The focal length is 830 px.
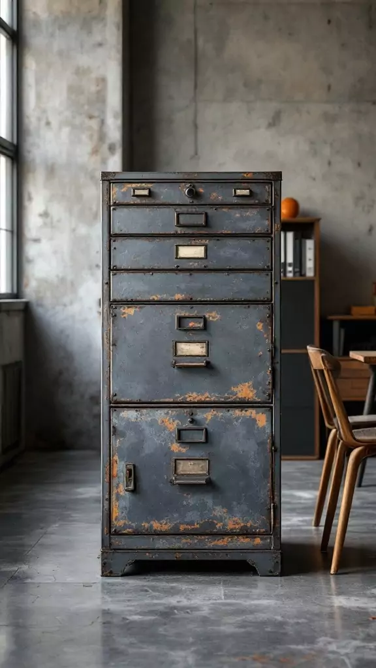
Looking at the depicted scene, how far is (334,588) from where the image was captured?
2965 mm

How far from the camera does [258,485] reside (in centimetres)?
310

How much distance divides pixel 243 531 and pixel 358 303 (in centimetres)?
360

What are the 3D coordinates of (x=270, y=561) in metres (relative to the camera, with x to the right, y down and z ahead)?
(0.31, 0.85, 3.09)

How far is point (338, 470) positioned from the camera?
3.38 meters

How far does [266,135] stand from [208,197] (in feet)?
11.4

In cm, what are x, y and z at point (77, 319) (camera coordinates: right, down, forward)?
(-81, -10, 608)

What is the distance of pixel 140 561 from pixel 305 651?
1072 millimetres

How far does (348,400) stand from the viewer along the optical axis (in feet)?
19.9

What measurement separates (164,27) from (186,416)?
168 inches

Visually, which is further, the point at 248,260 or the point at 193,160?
the point at 193,160

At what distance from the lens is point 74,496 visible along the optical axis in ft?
14.9

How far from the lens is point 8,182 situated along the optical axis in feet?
19.7

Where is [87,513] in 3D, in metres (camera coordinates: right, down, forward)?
(-0.50, 0.90, 4.14)

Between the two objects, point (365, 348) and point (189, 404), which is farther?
point (365, 348)

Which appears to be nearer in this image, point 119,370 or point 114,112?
point 119,370

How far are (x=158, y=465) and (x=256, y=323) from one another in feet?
2.13

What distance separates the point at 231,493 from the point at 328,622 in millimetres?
640

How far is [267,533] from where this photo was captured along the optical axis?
3088 mm

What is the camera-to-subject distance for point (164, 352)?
3.12 metres

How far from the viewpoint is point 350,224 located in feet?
20.9
